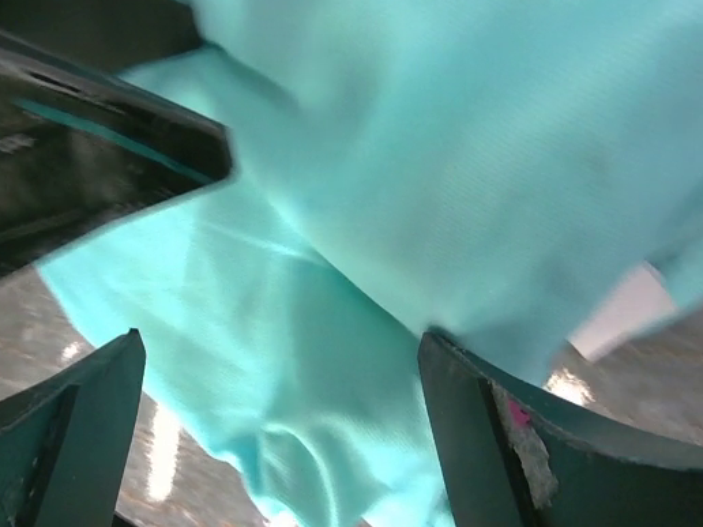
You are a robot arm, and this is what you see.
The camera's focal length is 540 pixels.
hand lined up w/ the cloth located at (476, 128) to within 4 centimeters? Return a boolean.
false
How far from the camera would you say the cloth located at (476, 128) is? Answer in a sentence.
Seen from the camera, the cloth located at (476, 128) lies at a depth of 12.3 centimeters.
In this picture, the white label located at (639, 301) is left of the gripper or right? Answer in a sentence.
To grasp the white label located at (639, 301), the jaws have to slide right.
